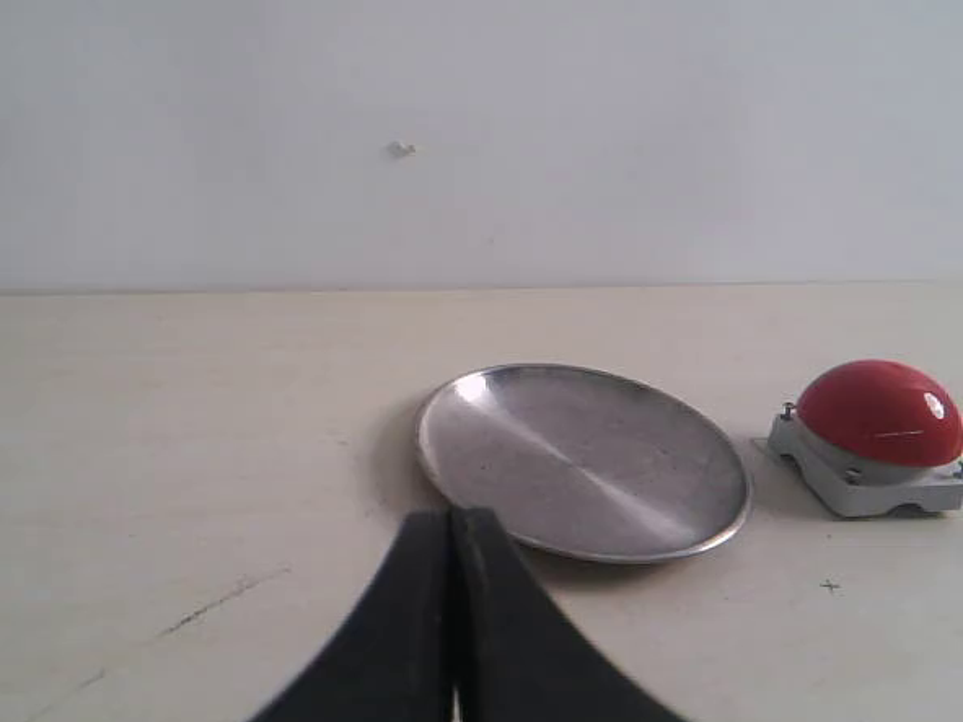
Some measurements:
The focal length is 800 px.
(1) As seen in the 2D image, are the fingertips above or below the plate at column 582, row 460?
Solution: below
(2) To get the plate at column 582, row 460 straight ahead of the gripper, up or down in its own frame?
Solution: down
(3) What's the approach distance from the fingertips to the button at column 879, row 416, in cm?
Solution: 31.9 centimetres
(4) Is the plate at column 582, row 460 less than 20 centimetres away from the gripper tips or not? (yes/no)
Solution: no
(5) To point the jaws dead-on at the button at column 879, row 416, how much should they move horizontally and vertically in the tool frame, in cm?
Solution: right 24.9 centimetres; down 12.3 centimetres
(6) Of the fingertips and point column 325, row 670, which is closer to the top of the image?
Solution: the fingertips
